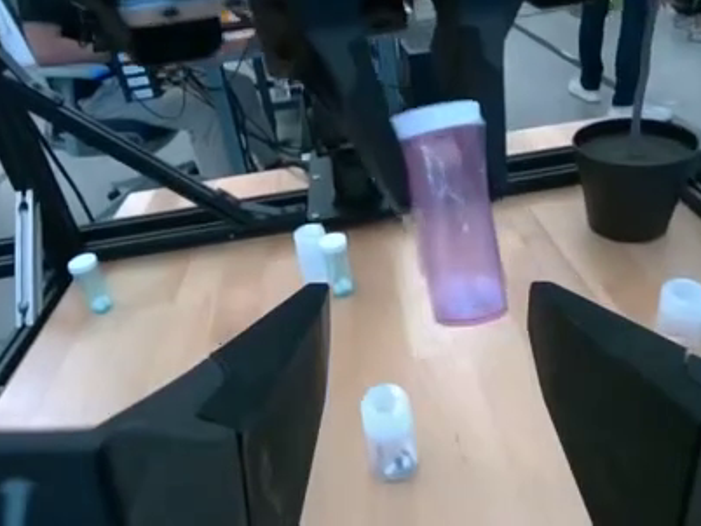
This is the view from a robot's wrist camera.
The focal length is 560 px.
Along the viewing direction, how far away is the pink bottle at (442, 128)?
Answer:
Somewhere near 15.7 centimeters.
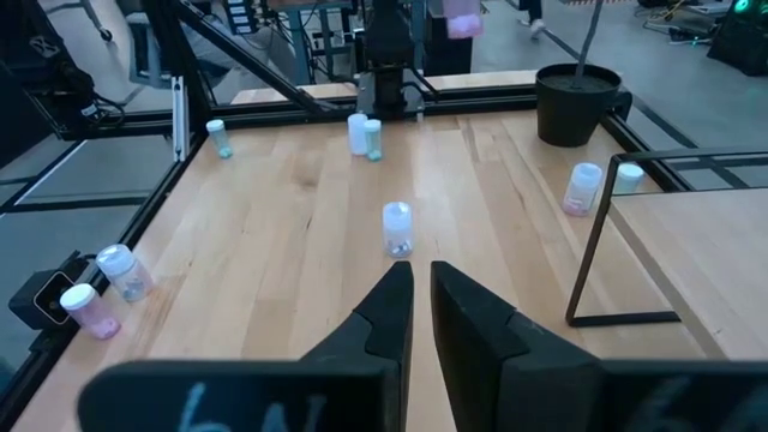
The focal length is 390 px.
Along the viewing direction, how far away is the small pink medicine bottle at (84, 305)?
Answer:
Somewhere near 36.9 centimeters.
